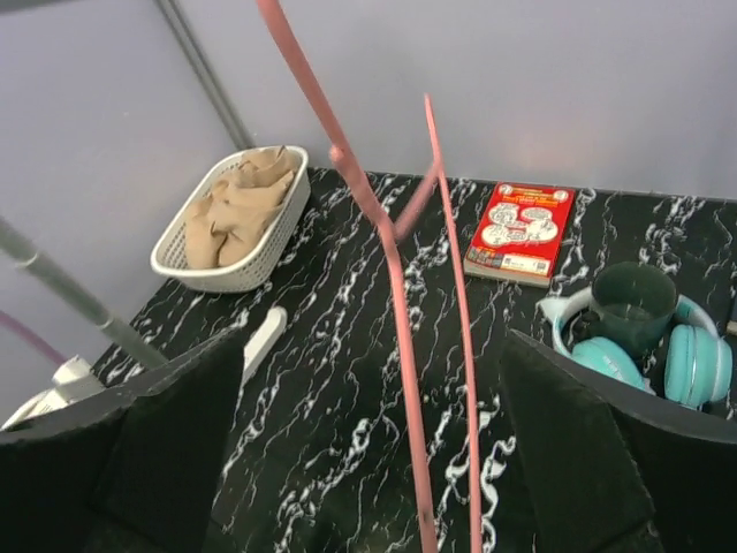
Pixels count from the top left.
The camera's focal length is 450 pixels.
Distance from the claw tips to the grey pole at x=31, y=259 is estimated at 0.392 metres.
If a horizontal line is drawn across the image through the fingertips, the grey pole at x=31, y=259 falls above it.
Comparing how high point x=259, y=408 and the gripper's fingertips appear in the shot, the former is lower.
